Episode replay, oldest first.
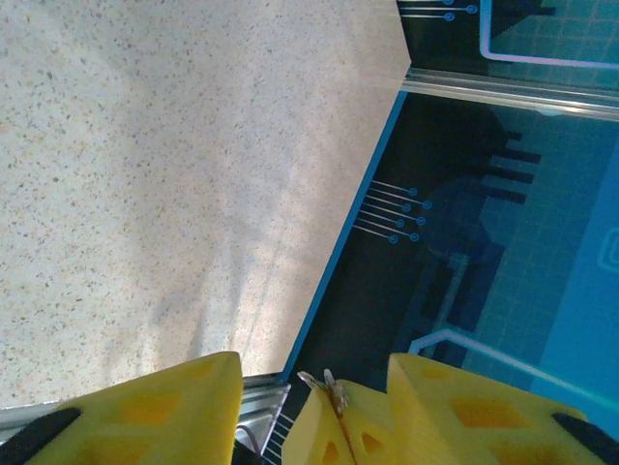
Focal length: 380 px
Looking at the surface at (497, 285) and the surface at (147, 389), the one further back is the surface at (497, 285).
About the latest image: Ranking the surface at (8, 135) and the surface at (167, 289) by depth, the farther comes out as the surface at (167, 289).
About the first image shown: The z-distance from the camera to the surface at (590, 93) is 27.4 inches.
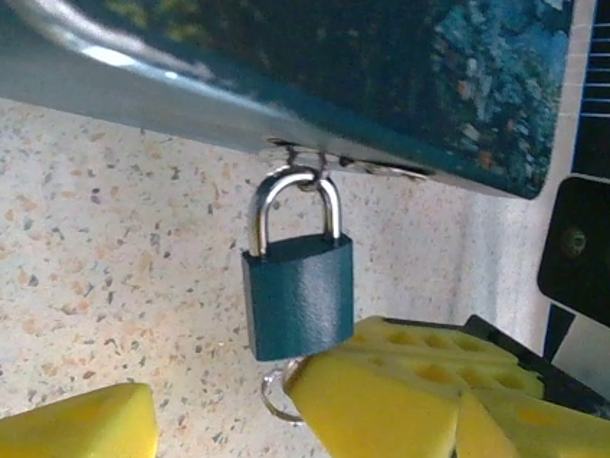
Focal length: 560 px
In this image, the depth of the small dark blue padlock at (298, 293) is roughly 4.7 inches.
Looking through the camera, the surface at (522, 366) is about 6.4 inches away.
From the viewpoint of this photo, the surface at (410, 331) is 6.4 inches away.
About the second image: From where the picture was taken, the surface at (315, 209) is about 8.0 inches away.
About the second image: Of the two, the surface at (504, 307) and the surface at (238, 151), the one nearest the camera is the surface at (238, 151).
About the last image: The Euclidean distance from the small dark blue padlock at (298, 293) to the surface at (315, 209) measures 3.4 inches.
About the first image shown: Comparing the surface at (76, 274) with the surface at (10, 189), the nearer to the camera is the surface at (10, 189).
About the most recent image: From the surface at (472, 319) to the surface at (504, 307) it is 10.7 inches.
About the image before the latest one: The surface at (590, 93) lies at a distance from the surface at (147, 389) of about 34.9 inches.
